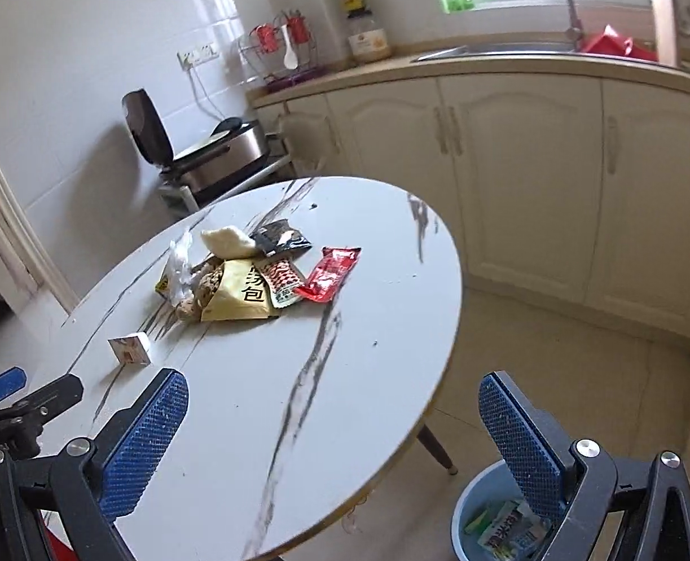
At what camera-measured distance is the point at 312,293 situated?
0.28 m

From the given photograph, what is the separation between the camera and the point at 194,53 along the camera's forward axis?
1.04m

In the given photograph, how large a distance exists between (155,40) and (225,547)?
143.2 cm

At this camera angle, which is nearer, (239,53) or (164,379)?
(164,379)

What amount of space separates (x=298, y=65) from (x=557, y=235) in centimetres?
114.8

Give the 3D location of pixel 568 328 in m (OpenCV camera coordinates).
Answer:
(0.721, 0.156, 0.943)

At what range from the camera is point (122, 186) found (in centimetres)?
100.8

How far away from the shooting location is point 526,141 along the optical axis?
726 millimetres

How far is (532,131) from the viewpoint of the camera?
0.70 meters

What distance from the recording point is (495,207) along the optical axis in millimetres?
914

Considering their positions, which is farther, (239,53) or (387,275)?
(239,53)

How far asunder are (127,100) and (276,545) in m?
1.12

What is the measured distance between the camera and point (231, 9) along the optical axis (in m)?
1.07

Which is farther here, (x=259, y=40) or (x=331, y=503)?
(x=259, y=40)

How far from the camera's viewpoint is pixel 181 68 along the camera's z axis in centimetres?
102.6

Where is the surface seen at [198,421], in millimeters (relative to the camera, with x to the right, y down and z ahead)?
(-102, 100, 215)

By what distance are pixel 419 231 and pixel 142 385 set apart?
0.957 ft

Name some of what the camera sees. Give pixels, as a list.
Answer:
- light blue bin [464, 538]
- sink [492, 49]
